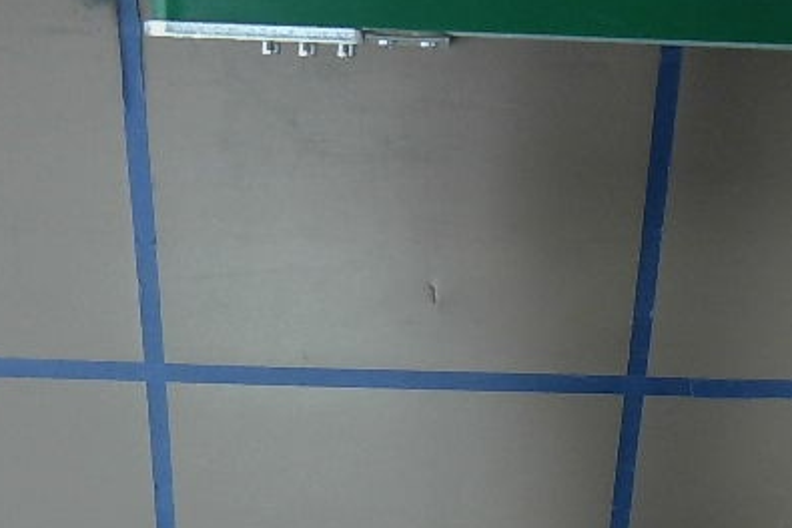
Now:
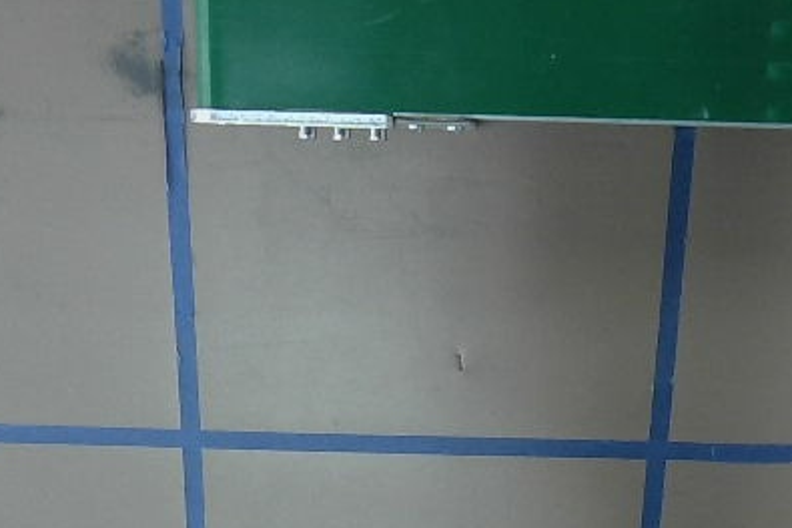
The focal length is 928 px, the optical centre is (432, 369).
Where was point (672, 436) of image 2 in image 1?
[650, 371]
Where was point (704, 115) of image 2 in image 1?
[693, 33]
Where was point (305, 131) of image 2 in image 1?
[268, 46]
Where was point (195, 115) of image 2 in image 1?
[150, 27]
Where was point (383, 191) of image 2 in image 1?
[354, 113]
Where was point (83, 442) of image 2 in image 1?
[42, 375]
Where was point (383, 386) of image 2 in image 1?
[354, 318]
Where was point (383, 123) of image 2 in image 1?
[352, 38]
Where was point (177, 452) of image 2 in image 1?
[140, 386]
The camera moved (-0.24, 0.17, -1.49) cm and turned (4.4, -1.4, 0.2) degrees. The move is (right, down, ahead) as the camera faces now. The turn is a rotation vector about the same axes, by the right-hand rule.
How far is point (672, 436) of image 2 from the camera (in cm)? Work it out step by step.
Match in image 1: (650, 371)
Lens distortion: small
Corrected for the turn = (650, 371) rotated by (-4.4, 1.4, -0.2) degrees = (675, 442)
Shift in y = 442 - 436 = 6 px, too small to triangulate
Depth ~ 47.2 cm
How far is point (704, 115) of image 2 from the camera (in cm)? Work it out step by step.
Match in image 1: (693, 33)
Lens distortion: small
Corrected for the turn = (693, 33) rotated by (-4.4, 1.4, -0.2) degrees = (710, 109)
Shift in x = 710 - 704 = 6 px, too small to triangulate
Depth ~ 36.3 cm
